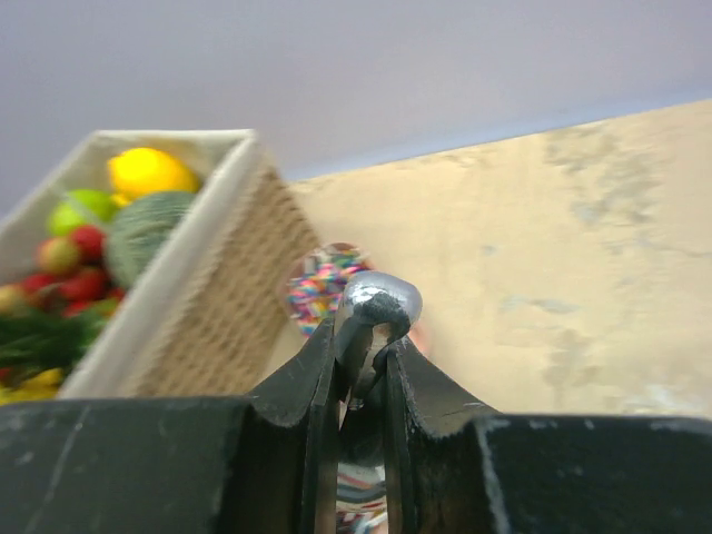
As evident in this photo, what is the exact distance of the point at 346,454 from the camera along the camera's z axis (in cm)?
12.0

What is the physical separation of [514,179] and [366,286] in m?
0.496

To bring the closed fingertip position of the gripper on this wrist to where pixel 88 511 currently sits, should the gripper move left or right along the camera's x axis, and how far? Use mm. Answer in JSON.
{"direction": "left", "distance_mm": 17}

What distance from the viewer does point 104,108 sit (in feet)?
1.920

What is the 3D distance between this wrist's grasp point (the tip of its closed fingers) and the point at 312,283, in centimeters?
31.4

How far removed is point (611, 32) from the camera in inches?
18.91

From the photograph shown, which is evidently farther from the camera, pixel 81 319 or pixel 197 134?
pixel 197 134

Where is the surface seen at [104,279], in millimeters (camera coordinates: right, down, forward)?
(-261, 6, 434)

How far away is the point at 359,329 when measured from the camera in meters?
0.084

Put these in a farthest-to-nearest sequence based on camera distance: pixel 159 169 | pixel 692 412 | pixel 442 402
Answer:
pixel 159 169, pixel 692 412, pixel 442 402

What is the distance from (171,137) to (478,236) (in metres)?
0.349

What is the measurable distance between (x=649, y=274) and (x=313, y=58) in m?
0.434

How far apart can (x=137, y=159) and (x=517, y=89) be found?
1.478 ft

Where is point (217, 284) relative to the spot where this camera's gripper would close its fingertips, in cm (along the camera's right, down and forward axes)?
(-13.2, -0.8, 24.6)

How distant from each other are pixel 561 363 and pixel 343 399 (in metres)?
0.332

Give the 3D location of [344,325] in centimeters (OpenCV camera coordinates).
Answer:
(-0.4, 1.0, 8.7)

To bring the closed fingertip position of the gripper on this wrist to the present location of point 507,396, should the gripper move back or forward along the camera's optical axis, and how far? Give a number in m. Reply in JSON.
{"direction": "forward", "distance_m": 0.235}

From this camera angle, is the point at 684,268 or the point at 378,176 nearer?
the point at 684,268

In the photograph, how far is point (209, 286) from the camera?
38.6cm

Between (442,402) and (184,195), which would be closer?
(442,402)

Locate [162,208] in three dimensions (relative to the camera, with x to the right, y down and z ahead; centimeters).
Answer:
(-18.5, -6.0, 40.0)

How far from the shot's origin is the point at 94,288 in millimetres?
424

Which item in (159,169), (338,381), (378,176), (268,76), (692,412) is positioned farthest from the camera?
(378,176)

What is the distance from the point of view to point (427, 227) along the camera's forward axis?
20.54 inches

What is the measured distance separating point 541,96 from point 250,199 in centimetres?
38.6

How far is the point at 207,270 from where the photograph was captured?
0.377 meters

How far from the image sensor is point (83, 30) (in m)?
0.503
